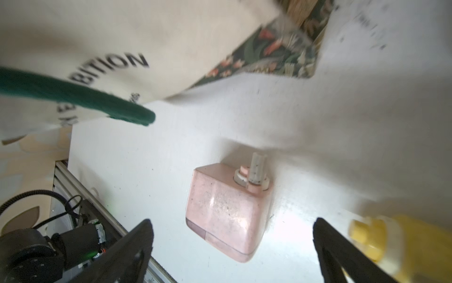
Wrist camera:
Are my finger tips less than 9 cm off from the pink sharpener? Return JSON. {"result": true}
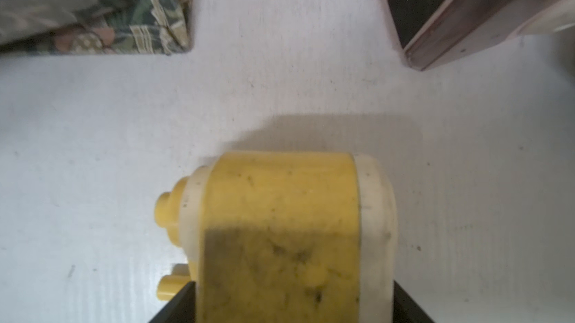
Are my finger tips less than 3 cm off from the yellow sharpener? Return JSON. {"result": false}
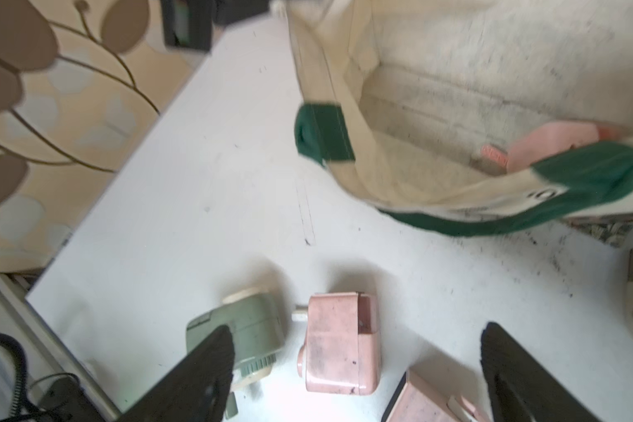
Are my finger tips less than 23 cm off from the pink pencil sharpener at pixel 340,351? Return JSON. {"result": true}
